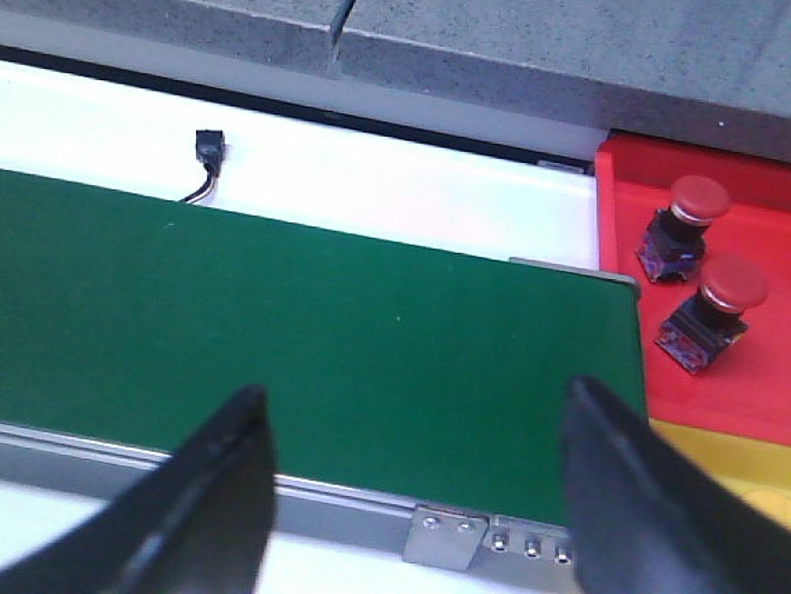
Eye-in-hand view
What is the depth gap between the gripper fingertips and the red tray seen at <783, 387>, along the approach direction only (inches)? Answer in JSON.
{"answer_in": 11}

What is the depth gap between the gripper fingertips and the red button seen at <735, 283>, along the approach direction only (inches)? Answer in JSON.
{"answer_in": 11}

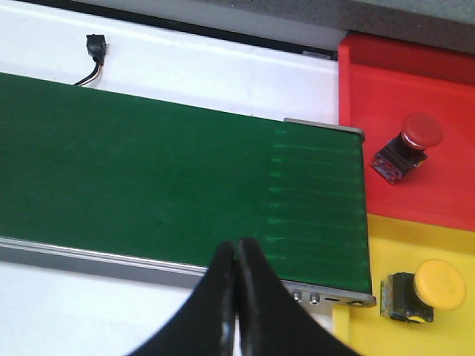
What is the depth gap between the gripper fingertips and the yellow tray seen at <401, 244>, along the approach direction only (inches)? Answer in JSON.
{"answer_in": 9}

What is the depth gap between the gripper fingertips and the red button seen at <421, 133>, along the approach direction only (inches)? Answer in JSON.
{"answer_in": 9}

